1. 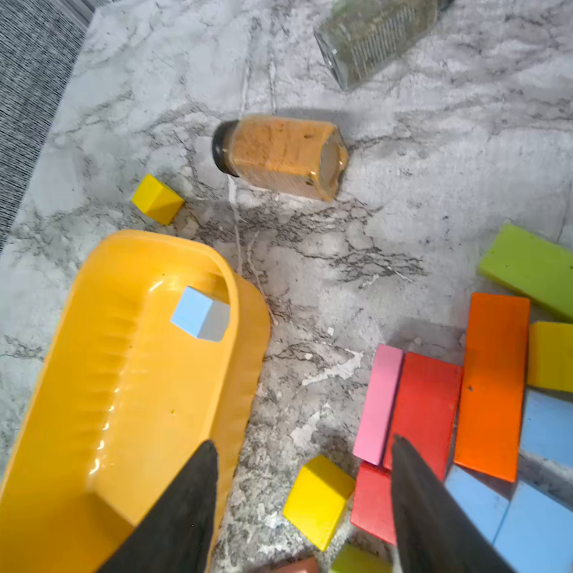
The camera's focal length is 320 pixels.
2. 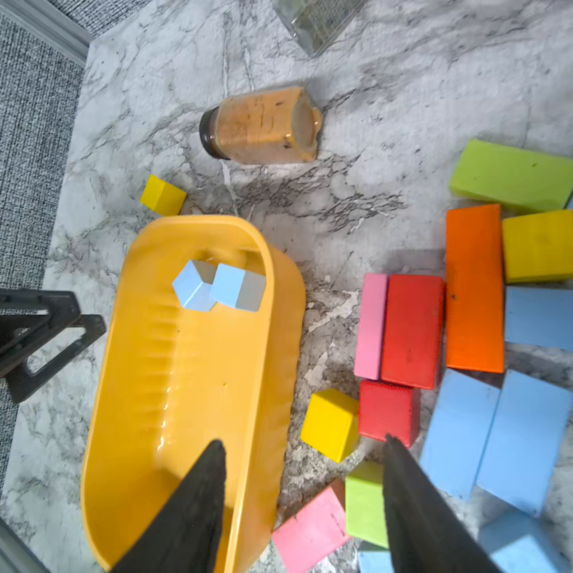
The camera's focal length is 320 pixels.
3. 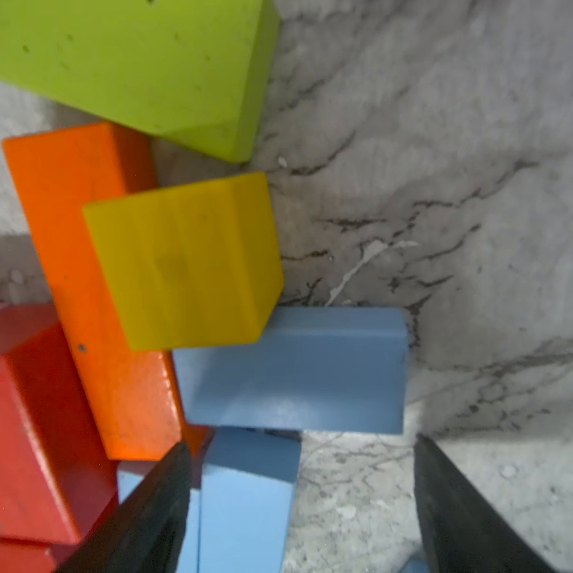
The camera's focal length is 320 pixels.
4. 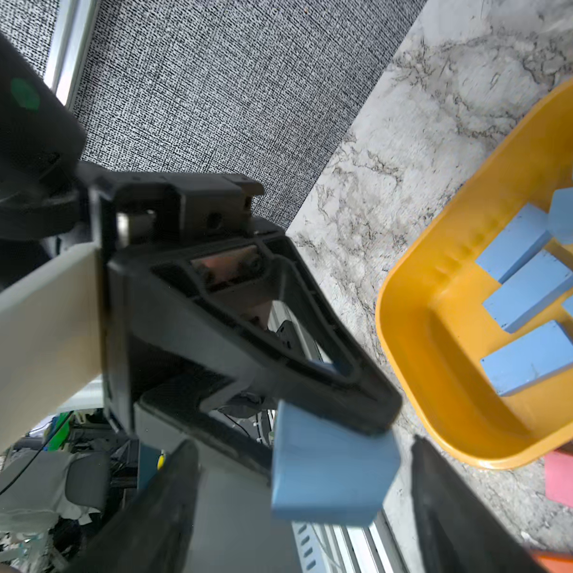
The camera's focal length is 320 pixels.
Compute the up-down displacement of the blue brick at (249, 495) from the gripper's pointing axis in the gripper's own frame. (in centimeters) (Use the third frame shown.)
down by 1.1
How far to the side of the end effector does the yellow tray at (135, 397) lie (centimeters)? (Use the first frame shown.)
left by 15.6
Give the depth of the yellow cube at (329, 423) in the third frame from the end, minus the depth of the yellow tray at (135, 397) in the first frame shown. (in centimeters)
-9.0
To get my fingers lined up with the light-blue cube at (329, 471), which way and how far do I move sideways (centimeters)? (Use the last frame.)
right by 0.6
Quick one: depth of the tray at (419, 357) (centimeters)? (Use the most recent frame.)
29.0
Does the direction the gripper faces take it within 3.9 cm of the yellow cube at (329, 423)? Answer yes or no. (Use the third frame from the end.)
No.
